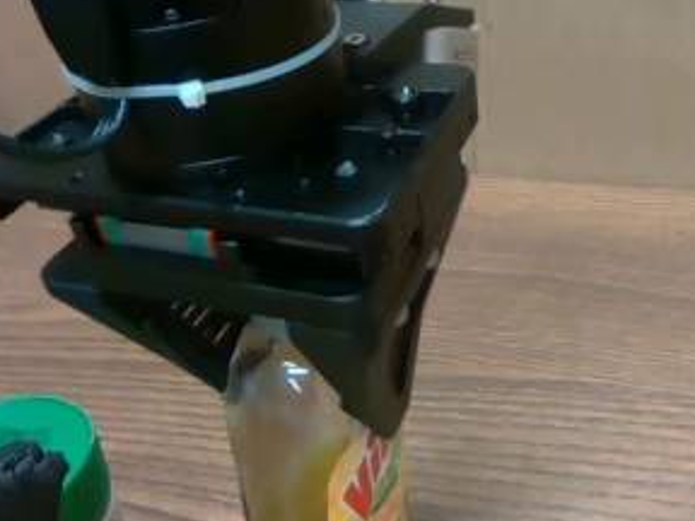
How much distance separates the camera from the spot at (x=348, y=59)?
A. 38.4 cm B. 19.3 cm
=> B
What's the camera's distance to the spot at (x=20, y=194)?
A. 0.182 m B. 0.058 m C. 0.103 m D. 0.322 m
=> A
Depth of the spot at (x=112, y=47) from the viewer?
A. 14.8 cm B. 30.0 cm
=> A
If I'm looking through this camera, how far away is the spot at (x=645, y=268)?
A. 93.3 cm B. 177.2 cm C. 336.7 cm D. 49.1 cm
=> D
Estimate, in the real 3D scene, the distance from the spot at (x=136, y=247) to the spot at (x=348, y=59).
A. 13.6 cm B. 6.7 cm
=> B
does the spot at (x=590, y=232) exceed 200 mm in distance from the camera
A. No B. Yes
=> B
